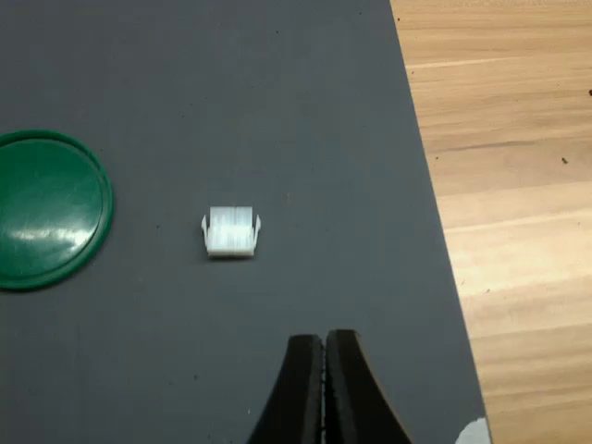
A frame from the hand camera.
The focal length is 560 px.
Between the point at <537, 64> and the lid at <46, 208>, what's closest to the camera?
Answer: The closer one is the lid at <46, 208>.
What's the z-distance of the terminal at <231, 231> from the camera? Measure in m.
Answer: Close to 0.296 m.
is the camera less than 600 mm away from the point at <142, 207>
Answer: yes
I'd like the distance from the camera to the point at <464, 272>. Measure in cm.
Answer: The point at <464, 272> sits about 30.8 cm away.
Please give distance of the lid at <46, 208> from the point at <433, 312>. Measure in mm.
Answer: Just about 211 mm.
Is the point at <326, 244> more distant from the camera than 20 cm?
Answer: yes
